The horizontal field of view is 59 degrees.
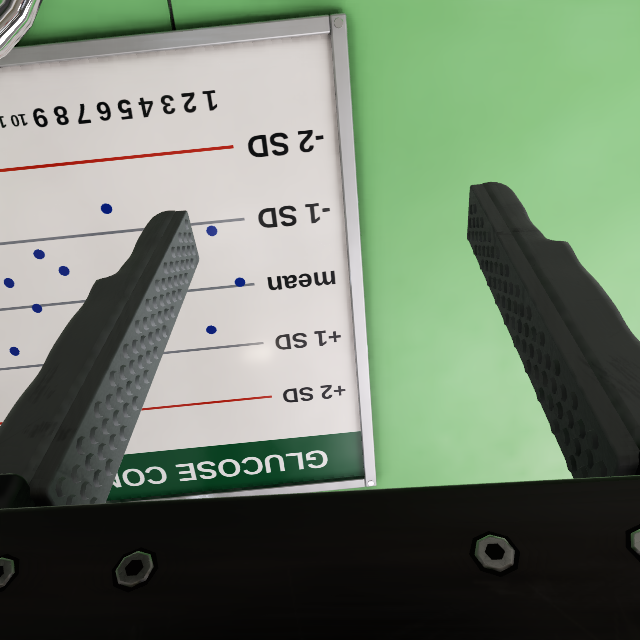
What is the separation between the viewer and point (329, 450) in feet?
2.15

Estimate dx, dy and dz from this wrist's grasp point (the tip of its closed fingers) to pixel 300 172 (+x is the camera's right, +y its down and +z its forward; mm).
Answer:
(-21, -109, 355)

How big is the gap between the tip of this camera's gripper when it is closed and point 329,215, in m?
0.38

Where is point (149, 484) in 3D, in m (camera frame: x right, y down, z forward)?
(-0.203, 0.196, 0.668)

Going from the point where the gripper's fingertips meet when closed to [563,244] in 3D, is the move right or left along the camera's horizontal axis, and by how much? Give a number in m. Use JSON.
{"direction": "right", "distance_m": 0.051}

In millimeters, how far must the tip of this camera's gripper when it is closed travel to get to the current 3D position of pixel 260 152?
372

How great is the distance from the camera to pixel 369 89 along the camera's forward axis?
49.9 centimetres

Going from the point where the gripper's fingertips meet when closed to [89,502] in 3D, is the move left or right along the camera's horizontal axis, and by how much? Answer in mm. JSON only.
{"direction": "left", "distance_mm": 41}

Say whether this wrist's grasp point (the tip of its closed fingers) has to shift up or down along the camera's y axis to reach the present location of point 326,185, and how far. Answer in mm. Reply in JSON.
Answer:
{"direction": "up", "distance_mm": 98}

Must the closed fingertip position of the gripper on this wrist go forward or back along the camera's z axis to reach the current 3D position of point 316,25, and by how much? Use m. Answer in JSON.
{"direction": "forward", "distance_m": 0.300}

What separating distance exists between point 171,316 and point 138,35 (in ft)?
1.36

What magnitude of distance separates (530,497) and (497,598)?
0.01 meters

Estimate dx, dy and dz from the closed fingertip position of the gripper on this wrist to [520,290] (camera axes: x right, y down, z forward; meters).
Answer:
(0.039, 0.022, -0.049)

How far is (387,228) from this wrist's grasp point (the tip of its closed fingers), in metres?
0.40

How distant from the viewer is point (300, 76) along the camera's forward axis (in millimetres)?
486

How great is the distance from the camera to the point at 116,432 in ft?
0.35

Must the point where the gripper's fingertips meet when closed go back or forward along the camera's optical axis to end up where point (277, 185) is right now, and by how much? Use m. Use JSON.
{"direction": "forward", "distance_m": 0.359}

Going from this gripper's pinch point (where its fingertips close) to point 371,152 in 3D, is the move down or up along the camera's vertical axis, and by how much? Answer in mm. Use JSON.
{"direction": "up", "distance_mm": 128}

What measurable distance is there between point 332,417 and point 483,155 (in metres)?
0.32

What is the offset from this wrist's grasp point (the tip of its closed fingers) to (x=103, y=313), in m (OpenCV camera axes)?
(-0.049, 0.027, -0.047)
